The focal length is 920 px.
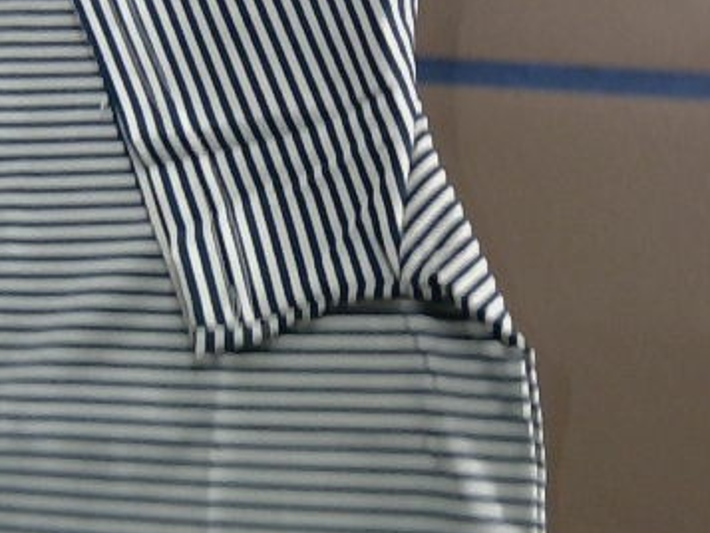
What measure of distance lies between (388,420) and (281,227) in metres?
0.075

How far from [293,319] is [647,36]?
15.3 centimetres

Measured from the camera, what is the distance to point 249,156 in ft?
1.059

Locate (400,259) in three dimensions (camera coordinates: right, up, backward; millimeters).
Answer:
(15, 2, -301)

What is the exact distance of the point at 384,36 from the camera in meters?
0.316

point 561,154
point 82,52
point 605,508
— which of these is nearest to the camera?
point 605,508

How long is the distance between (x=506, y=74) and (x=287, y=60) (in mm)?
76

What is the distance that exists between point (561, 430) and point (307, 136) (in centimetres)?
13.0

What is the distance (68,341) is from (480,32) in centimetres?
18.0

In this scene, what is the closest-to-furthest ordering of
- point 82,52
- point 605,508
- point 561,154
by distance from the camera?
point 605,508
point 561,154
point 82,52

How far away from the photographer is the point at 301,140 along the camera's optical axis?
1.044 feet

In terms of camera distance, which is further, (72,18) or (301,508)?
(72,18)

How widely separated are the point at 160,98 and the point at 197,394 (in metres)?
0.107

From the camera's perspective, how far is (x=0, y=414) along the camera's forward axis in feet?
1.077

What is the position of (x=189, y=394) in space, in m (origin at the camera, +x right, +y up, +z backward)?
(-0.056, -0.044, -0.318)

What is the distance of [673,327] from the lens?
11.31 inches

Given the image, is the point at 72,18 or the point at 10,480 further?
the point at 72,18

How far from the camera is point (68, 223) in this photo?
1.112ft

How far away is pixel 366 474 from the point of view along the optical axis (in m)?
0.296

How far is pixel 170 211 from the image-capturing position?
0.328 m

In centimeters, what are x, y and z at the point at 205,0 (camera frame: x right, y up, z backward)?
(-5.3, 9.6, -33.9)

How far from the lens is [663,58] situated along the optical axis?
1.003 ft

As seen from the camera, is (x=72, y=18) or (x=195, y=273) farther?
(x=72, y=18)
